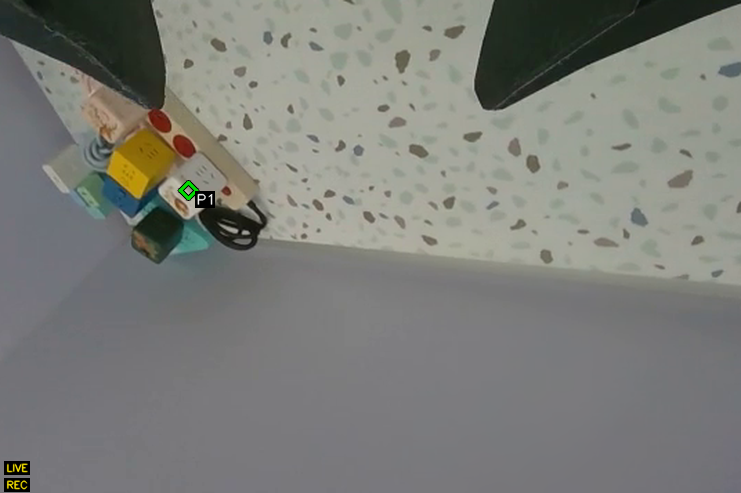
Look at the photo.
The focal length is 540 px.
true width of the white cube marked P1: 74 millimetres
